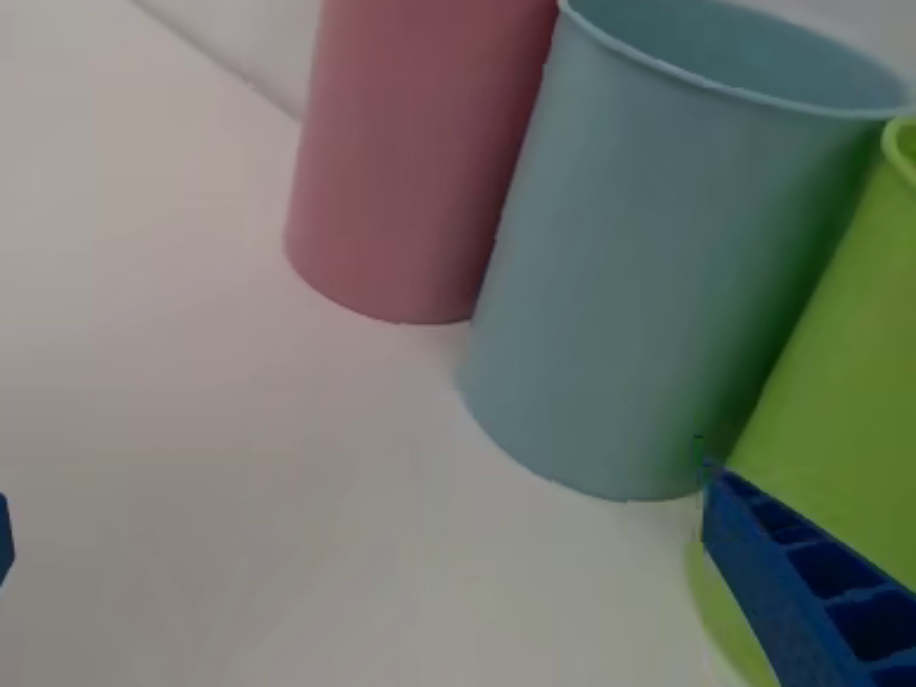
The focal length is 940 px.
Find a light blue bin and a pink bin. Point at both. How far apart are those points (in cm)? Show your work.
Light blue bin: at (668, 200), depth ≈ 39.0 cm
Pink bin: at (431, 53), depth ≈ 48.3 cm
Offset in the image plane ≈ 12.2 cm
Depth offset = 48.3 - 39.0 = 9.3 cm
Straight-line distance = √(offset in the image plane² + depth offset²) = √(12.2² + 9.3²) = 15.3 cm
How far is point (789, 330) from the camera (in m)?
0.42
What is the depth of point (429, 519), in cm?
44.4
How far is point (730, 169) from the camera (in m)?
0.37
